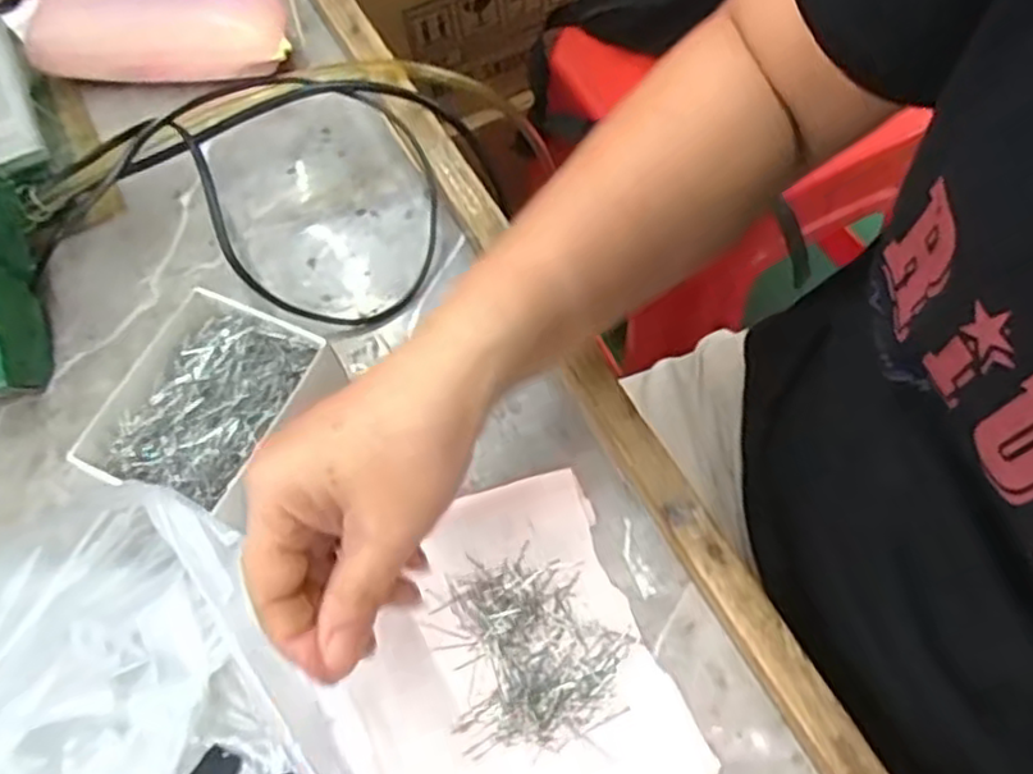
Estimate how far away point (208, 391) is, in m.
0.373
